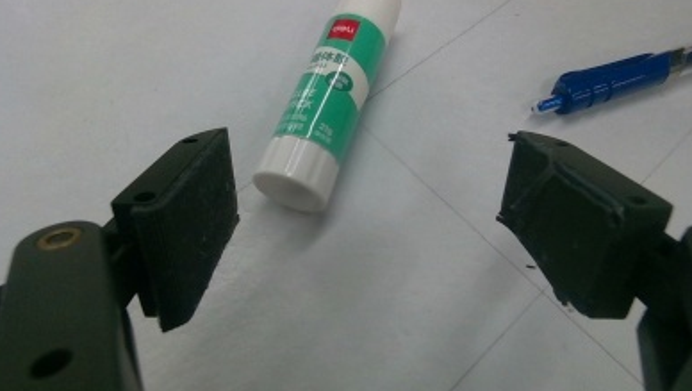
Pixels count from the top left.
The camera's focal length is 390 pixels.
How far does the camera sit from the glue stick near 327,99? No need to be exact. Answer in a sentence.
The camera depth at the glue stick near 327,99 is 0.13 meters.
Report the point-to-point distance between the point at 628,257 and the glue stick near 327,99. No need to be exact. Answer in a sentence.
From the point at 628,257 to the glue stick near 327,99 it is 0.09 meters.
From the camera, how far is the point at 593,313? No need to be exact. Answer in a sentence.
In this image, the depth of the point at 593,313 is roughly 0.08 meters.
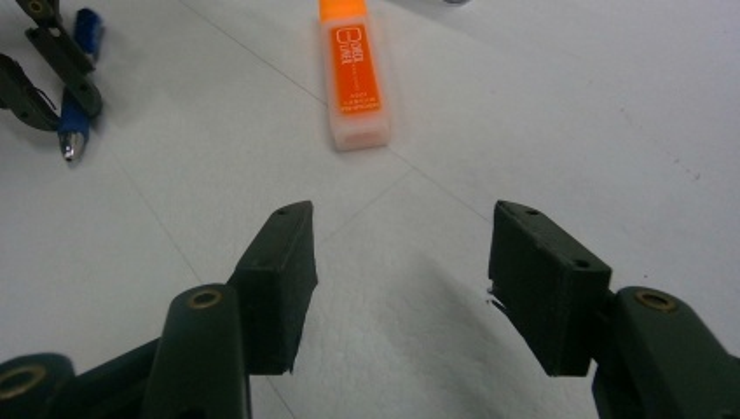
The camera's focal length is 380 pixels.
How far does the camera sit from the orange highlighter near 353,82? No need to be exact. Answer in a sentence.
The camera depth at the orange highlighter near 353,82 is 0.17 meters.
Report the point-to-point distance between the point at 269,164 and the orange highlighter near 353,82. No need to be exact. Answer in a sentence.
From the point at 269,164 to the orange highlighter near 353,82 it is 0.05 meters.
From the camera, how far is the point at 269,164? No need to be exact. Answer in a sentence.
In this image, the depth of the point at 269,164 is roughly 0.17 meters.
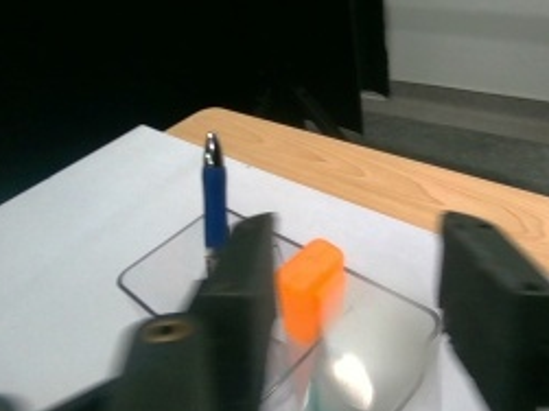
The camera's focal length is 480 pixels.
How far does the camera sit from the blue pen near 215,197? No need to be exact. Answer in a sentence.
The camera depth at the blue pen near 215,197 is 0.22 meters.
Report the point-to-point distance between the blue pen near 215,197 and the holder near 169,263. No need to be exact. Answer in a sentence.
From the blue pen near 215,197 to the holder near 169,263 it is 0.04 meters.
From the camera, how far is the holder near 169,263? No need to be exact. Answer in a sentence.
In this image, the depth of the holder near 169,263 is roughly 0.22 meters.
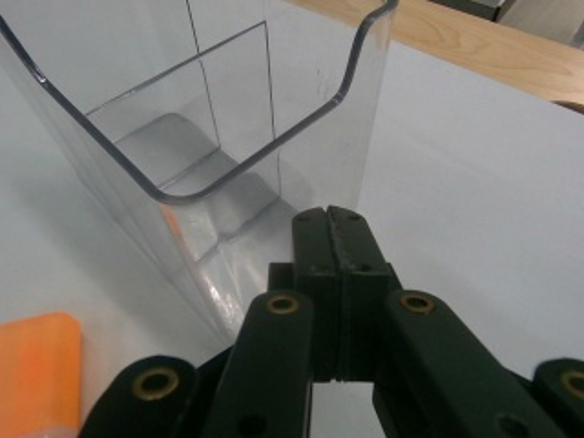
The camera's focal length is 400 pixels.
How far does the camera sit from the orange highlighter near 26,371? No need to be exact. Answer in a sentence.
The camera depth at the orange highlighter near 26,371 is 0.12 meters.
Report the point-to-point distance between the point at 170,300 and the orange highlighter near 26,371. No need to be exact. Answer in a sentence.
From the point at 170,300 to the orange highlighter near 26,371 it is 0.05 meters.
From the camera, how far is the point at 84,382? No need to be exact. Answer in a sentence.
In this image, the depth of the point at 84,382 is roughly 0.13 meters.
